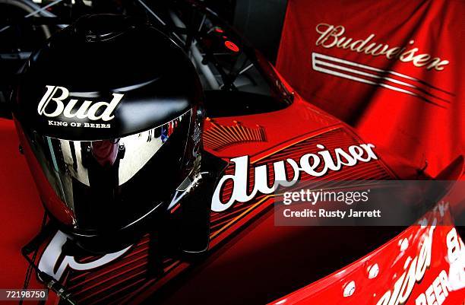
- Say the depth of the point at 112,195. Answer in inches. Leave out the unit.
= 30.5
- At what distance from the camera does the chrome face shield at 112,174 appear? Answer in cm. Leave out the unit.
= 75.8
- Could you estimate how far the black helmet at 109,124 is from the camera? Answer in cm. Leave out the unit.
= 72.7
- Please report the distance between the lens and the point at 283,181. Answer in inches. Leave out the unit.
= 42.5
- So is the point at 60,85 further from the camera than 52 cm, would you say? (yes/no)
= Yes.
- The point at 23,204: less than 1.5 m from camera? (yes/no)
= Yes.
